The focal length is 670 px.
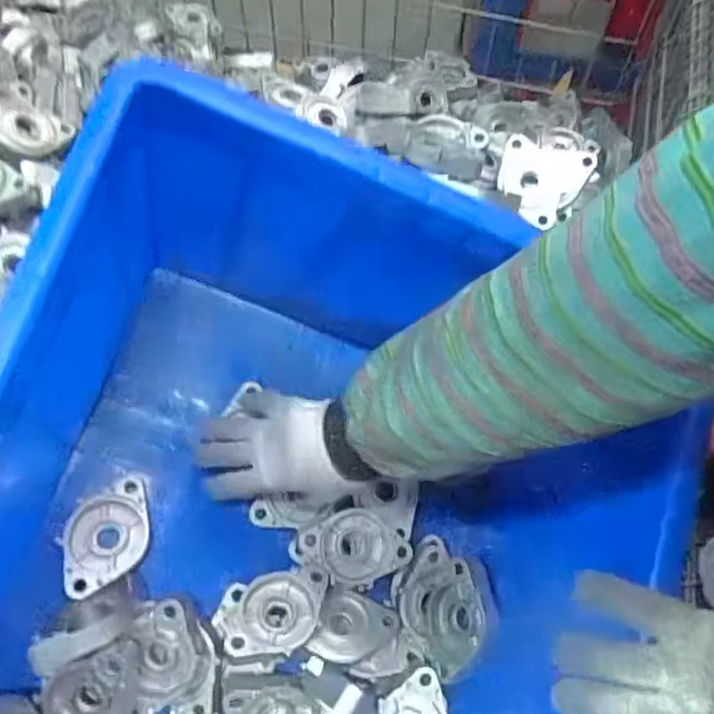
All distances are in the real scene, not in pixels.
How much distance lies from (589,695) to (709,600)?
0.283ft

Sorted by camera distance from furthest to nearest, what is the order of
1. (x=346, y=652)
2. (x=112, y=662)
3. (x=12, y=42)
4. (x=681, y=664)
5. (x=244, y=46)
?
1. (x=244, y=46)
2. (x=12, y=42)
3. (x=346, y=652)
4. (x=112, y=662)
5. (x=681, y=664)

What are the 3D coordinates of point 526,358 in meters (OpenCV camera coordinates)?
(0.081, 0.001, 0.319)

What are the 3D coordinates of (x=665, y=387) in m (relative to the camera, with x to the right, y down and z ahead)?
(0.130, 0.013, 0.282)

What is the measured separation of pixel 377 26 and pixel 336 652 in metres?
1.08

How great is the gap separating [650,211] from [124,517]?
46.5 centimetres

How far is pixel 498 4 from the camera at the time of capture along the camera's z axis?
963 millimetres

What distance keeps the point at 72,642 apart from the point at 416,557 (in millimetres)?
281

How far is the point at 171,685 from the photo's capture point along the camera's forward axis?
523 millimetres

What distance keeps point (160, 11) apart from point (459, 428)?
0.99 metres

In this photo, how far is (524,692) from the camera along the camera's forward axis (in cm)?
55.8

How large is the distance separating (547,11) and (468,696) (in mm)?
965

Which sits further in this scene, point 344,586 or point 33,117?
point 33,117

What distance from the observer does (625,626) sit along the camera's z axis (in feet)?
1.22

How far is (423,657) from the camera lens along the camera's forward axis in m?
0.57

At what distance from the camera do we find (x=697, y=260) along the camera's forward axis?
0.779ft

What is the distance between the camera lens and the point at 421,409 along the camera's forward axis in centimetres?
38.2

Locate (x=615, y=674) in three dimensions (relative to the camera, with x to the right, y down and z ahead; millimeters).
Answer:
(140, 172, 363)

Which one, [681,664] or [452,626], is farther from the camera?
[452,626]

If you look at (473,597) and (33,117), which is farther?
(33,117)

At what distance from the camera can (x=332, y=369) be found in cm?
66.5

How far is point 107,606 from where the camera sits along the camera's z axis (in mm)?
534

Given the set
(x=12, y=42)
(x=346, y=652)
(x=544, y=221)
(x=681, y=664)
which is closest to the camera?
(x=681, y=664)
